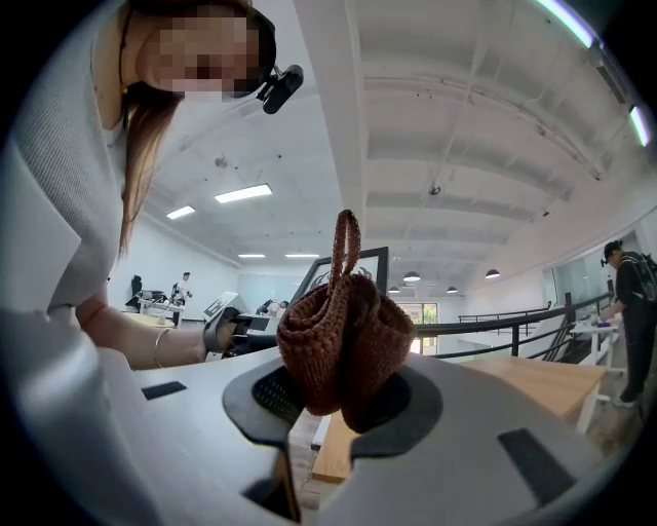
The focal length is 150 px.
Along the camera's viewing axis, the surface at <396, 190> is 3341 millimetres out.
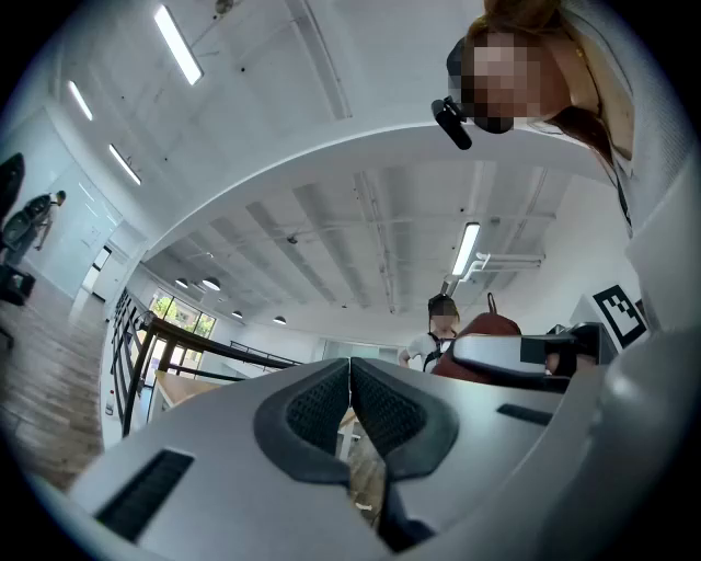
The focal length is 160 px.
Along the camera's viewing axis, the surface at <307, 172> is 1057 millimetres out.
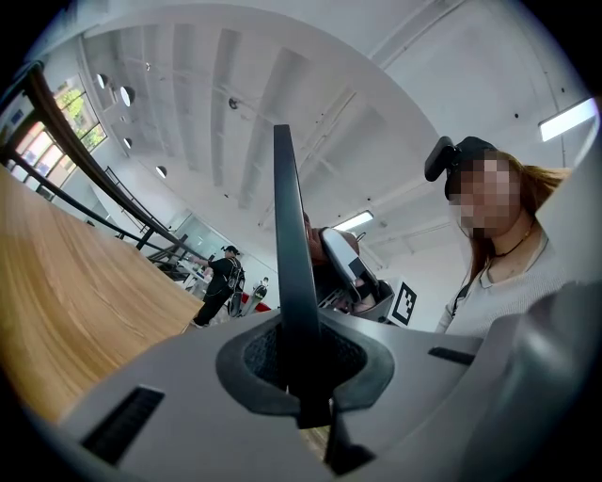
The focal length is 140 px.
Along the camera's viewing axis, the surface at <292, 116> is 2158 millimetres out.
